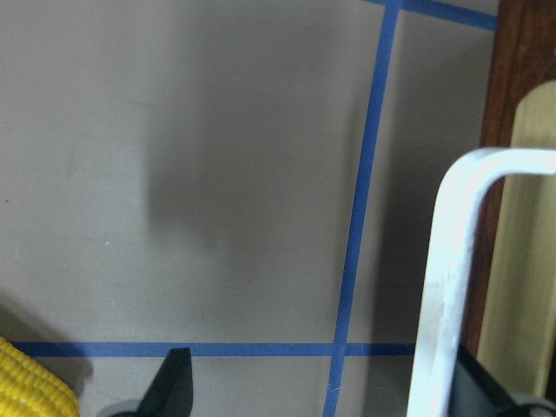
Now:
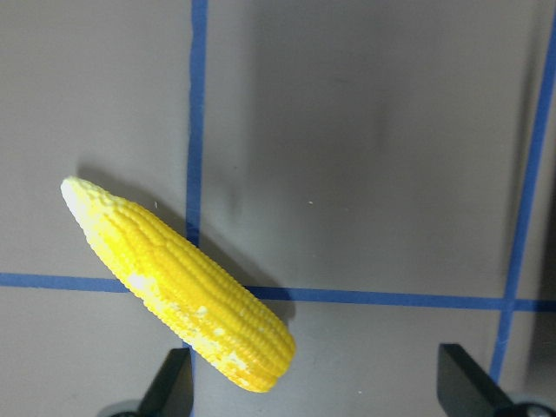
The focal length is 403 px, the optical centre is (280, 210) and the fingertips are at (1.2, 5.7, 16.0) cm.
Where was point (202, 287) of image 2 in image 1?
out of view
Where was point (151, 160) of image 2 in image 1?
out of view
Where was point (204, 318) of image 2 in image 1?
out of view
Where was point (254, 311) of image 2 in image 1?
[17, 378]
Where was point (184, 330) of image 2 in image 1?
out of view
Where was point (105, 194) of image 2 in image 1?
out of view
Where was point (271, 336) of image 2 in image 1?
[37, 408]
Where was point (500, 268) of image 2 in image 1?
[329, 311]
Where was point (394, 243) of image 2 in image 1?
[211, 288]
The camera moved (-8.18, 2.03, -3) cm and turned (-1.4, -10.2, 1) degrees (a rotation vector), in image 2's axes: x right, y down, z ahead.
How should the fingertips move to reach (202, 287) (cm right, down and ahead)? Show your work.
Same point in image 1: out of view, so can't triangulate
Depth ≈ 25.4 cm
Right of the camera = (x - centre x) × depth / focal length = (202 - 280) × 25.4 / 403 = -4.9 cm
Down from the camera = (y - centre y) × depth / focal length = (287 - 210) × 25.4 / 403 = 4.9 cm
From the fingertips = (right, down, depth) - fingertips = (-4.9, 4.9, 25.4) - (1.2, 5.7, 16.0) = (-6.1, -0.8, 9.4) cm
Between the fingers? no
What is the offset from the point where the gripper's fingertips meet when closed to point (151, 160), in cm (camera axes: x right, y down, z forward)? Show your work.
Same point in image 1: out of view, so can't triangulate
Depth ≈ 27.7 cm
Right of the camera = (x - centre x) × depth / focal length = (151 - 280) × 27.7 / 403 = -8.9 cm
Down from the camera = (y - centre y) × depth / focal length = (160 - 210) × 27.7 / 403 = -3.4 cm
From the fingertips = (right, down, depth) - fingertips = (-8.9, -3.4, 27.7) - (1.2, 5.7, 16.0) = (-10.1, -9.1, 11.7) cm
Between the fingers? no
